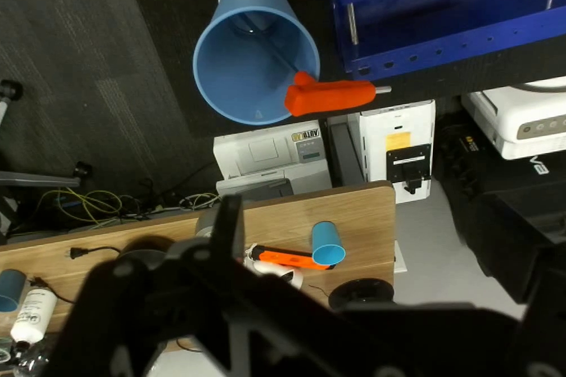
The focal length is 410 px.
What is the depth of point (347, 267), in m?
1.064
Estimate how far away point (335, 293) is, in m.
1.130
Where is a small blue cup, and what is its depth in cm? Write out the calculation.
Location: (329, 252)
Endpoints: (328, 221), (328, 265)
Size in the image = 265 - 221 = 44 px
Real size ≈ 9.8 cm
Depth = focal length * real size / size in the image = 410 * 9.8 / 44 = 91.3 cm
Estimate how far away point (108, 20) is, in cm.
133.4
